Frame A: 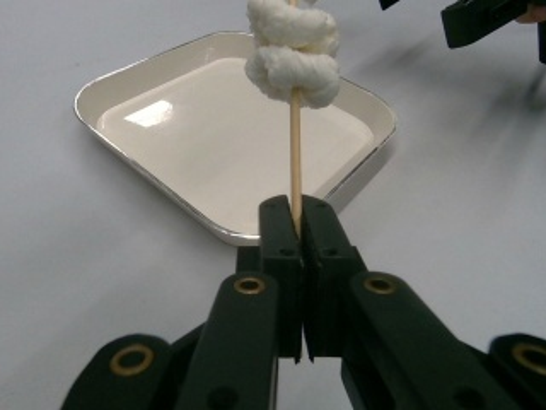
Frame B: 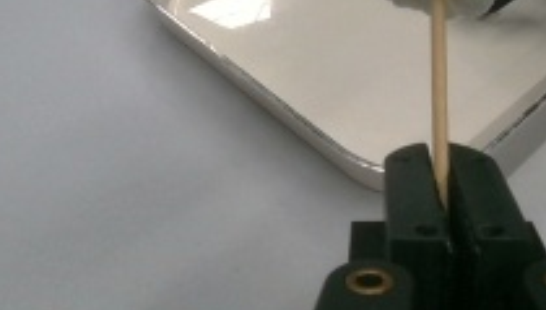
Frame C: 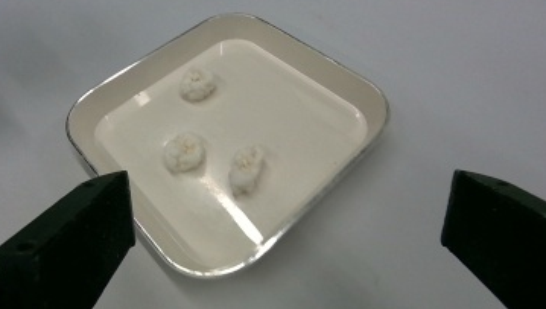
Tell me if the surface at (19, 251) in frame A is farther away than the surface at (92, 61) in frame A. no
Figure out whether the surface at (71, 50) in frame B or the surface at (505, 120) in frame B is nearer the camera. The surface at (505, 120) in frame B, by the look of it.
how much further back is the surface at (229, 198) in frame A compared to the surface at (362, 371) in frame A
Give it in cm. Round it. 12 centimetres.
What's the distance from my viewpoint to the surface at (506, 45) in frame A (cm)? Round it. I'd estimate 38 centimetres.
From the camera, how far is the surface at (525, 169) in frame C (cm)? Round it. About 19 centimetres.
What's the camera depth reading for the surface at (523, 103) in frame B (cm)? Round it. Somewhere near 19 centimetres.
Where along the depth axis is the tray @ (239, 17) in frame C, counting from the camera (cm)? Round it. The camera is 24 centimetres from the tray @ (239, 17) in frame C.
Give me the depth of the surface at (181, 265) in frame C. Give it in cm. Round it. About 14 centimetres from the camera.
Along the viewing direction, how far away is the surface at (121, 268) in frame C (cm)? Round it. About 16 centimetres from the camera.
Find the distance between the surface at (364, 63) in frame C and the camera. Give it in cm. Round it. 24 centimetres or so.
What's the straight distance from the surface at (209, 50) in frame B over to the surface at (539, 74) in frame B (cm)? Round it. Just about 12 centimetres.
